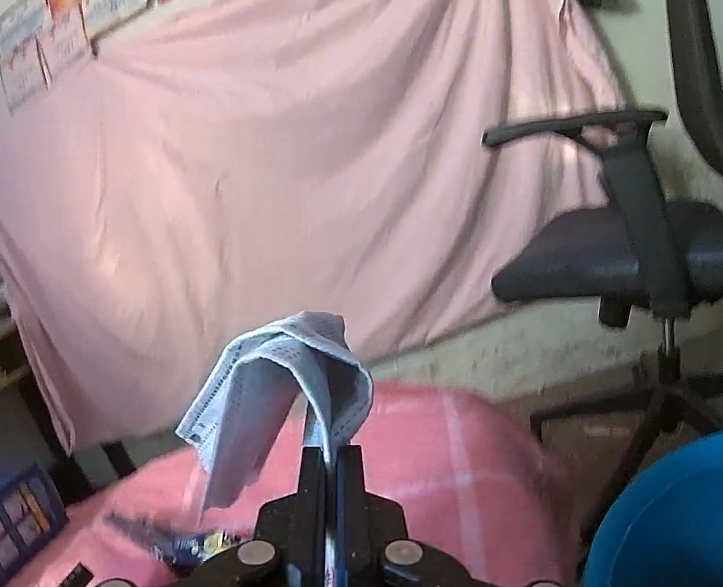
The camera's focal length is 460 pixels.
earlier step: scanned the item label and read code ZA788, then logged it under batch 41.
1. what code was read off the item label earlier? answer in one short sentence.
the code read off the label was ZA788.
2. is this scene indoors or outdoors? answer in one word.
indoors
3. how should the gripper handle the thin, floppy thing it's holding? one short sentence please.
keep a gentle but steady grip and move slowly so it doesn't slip or tear.
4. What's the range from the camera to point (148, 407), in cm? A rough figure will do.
127cm
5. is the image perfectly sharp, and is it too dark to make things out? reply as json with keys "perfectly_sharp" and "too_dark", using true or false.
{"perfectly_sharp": false, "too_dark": false}
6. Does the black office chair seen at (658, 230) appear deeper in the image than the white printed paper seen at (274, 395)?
yes
